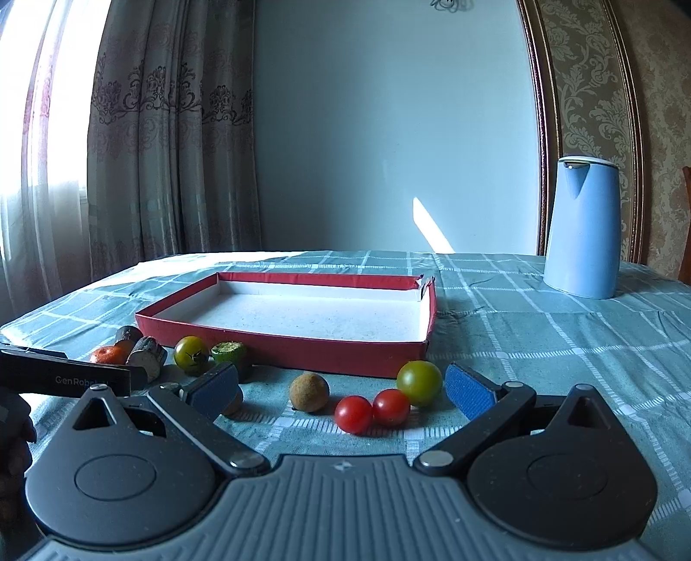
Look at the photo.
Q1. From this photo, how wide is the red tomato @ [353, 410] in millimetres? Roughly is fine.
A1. 24 mm

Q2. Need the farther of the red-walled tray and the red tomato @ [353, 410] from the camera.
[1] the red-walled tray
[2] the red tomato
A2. 1

